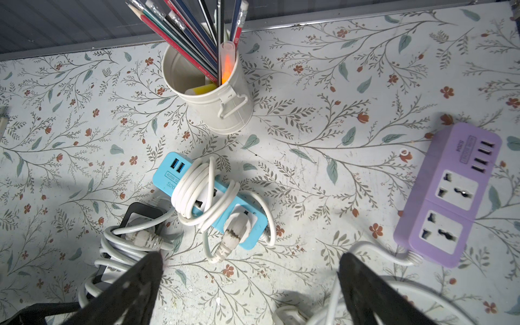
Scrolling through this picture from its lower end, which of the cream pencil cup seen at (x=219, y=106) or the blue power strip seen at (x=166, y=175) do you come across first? the blue power strip
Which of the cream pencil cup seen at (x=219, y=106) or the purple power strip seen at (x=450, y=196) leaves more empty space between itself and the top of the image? the purple power strip
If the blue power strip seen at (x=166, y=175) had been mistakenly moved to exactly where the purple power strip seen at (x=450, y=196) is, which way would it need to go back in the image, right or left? left
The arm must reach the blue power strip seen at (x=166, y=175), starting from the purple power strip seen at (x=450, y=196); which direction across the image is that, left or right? left
